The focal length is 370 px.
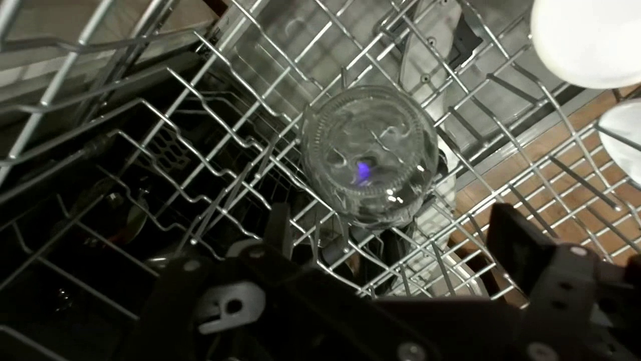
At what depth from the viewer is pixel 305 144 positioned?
201mm

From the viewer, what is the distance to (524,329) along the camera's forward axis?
0.074m

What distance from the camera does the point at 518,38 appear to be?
315 mm

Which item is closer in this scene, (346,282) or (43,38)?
(43,38)

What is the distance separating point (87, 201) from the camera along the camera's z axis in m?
0.356

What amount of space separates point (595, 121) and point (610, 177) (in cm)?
8.9

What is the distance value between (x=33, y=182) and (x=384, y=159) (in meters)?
0.234

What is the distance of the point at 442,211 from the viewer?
0.375 meters

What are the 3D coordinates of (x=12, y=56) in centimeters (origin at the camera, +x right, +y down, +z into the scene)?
(-24.4, -9.8, 28.9)

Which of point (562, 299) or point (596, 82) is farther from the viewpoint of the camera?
point (596, 82)

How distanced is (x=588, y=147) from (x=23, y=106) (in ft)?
1.416

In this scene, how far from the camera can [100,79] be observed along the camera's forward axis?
241mm

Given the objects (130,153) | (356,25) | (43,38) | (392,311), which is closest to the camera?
(392,311)

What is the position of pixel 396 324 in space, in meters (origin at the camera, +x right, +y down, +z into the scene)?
(0.015, 0.029, 0.076)

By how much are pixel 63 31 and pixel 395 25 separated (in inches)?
12.44

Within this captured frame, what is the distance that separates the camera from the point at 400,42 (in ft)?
1.043

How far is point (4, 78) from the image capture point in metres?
0.281

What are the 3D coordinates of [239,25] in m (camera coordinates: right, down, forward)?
(-0.068, -0.127, 0.300)

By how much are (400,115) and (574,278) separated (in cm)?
12.0

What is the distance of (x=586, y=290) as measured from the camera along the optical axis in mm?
90

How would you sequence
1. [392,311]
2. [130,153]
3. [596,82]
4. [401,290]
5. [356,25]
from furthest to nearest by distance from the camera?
[356,25], [401,290], [130,153], [596,82], [392,311]

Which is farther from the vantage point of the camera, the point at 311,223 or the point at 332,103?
the point at 311,223

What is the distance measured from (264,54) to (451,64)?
0.457 metres
